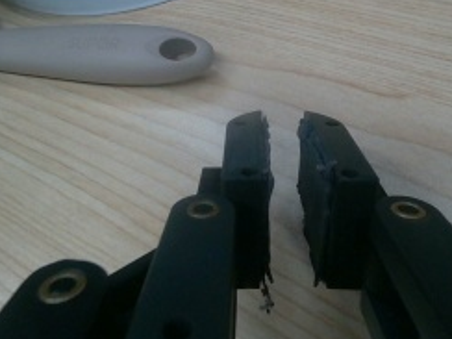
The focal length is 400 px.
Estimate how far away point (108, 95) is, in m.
0.159
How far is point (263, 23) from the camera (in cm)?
16.3
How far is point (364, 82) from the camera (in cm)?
14.0
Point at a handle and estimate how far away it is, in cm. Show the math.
Location: (121, 54)
Edges: (76, 26), (76, 80)
Apparent size = 80 − 26 = 54 px
True size ≈ 2.1 cm
Depth = focal length × true size / apparent size = 400 × 2.1 / 54 = 15.6 cm
